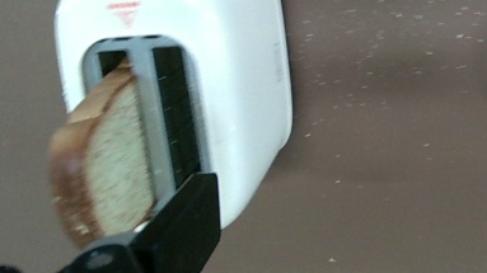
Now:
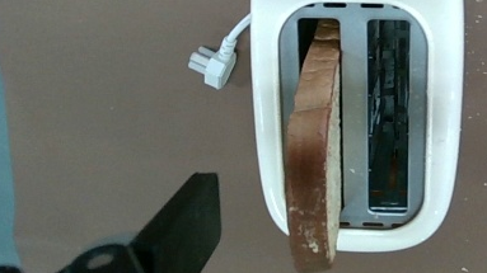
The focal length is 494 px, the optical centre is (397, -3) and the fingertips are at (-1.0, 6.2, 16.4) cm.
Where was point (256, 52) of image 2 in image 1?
[67, 81]
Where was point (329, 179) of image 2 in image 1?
[100, 176]
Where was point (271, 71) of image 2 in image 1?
[78, 95]
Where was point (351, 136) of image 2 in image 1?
[154, 143]
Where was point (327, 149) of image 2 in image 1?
[89, 152]
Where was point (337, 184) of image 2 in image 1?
[134, 182]
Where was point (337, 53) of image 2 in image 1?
[127, 77]
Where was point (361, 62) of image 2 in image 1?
[151, 83]
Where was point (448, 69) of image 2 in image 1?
[219, 82]
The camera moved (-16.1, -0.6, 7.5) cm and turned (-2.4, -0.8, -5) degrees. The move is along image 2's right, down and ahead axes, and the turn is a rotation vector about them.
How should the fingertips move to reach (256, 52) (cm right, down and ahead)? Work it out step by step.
In image 1: (67, 81)
Lens distortion: small
Corrected for the turn = (67, 81) rotated by (2.4, 0.8, 5) degrees = (73, 31)
Parallax in x = 73 - 256 = -183 px
Pixels from centre = 73 - 397 = -324 px
Depth = (focal length * move right - pixels from centre * move ahead) / parallax = (494 * (-16.1) - (-324) * 7.5) / (-183) = (-7953.4 - (-2430)) / (-183) = -5523.4 / (-183) = 30.2 cm
Right of the camera = (x - centre x) * depth / focal length = (256 - 397) * 30.2 / 494 = -8.6 cm
Down from the camera = (y - centre y) * depth / focal length = (52 - (-3)) * 30.2 / 494 = 3.4 cm
From the fingertips = (right, down, depth) - fingertips = (-8.6, 3.4, 30.2) - (-1.0, 6.2, 16.4) = (-7.6, -2.8, 13.8) cm
If I closed now, would that point be between the fingertips? no
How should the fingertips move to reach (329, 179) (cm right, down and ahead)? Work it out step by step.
In image 1: (100, 176)
Lens distortion: small
Corrected for the turn = (100, 176) rotated by (2.4, 0.8, 5) degrees = (100, 126)
Parallax in x = 100 - 329 = -229 px
Pixels from centre = 100 - 397 = -297 px
Depth = (focal length * move right - pixels from centre * move ahead) / parallax = (494 * (-16.1) - (-297) * 7.5) / (-229) = (-7953.4 - (-2227.5)) / (-229) = -5725.9 / (-229) = 25.0 cm
Right of the camera = (x - centre x) * depth / focal length = (329 - 397) * 25.0 / 494 = -3.4 cm
Down from the camera = (y - centre y) * depth / focal length = (179 - (-3)) * 25.0 / 494 = 9.2 cm
From the fingertips = (right, down, depth) - fingertips = (-3.4, 9.2, 25.0) - (-1.0, 6.2, 16.4) = (-2.4, 3.0, 8.6) cm
If I closed now, would that point be between the fingertips? no
